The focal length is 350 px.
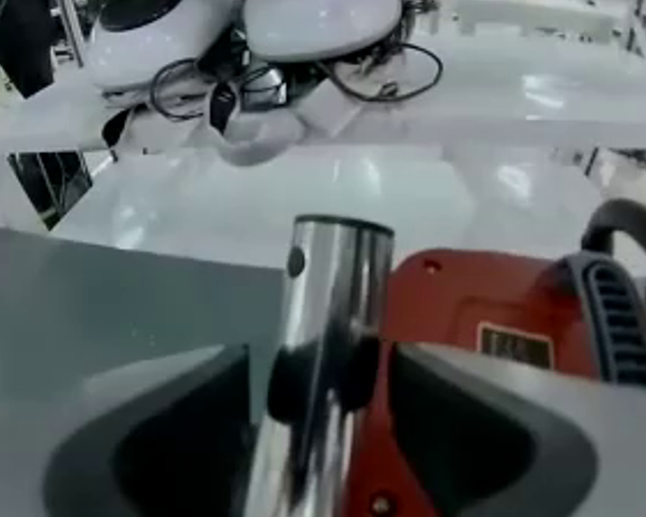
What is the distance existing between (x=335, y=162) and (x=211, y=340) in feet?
2.59

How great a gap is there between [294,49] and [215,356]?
0.48m

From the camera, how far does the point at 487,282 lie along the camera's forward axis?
18.6 cm

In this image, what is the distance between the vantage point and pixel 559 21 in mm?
829

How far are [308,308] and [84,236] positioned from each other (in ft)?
3.76

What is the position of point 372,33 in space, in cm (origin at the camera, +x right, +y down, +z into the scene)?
(7.7, -32.9, 44.0)

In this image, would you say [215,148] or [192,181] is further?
[192,181]

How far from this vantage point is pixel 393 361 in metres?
0.10

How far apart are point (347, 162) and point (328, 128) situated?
28.56 inches

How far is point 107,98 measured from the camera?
540mm

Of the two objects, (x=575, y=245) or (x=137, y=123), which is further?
(x=575, y=245)

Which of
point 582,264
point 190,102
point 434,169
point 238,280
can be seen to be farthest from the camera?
point 434,169

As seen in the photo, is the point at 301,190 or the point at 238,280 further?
the point at 301,190

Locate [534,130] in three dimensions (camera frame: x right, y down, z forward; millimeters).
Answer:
(341, -190, 480)

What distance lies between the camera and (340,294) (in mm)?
103

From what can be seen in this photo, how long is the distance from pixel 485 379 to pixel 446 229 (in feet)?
3.07

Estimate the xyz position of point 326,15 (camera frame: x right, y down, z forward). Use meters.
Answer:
(0.007, -0.345, 0.416)

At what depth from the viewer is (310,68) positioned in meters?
0.47

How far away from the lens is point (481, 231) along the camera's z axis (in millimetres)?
941

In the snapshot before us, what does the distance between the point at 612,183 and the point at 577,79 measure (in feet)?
2.44

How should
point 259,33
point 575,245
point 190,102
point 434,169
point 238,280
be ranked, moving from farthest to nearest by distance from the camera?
point 434,169, point 575,245, point 238,280, point 190,102, point 259,33

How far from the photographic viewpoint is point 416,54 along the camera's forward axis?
1.951 feet

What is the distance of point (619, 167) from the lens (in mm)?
1115
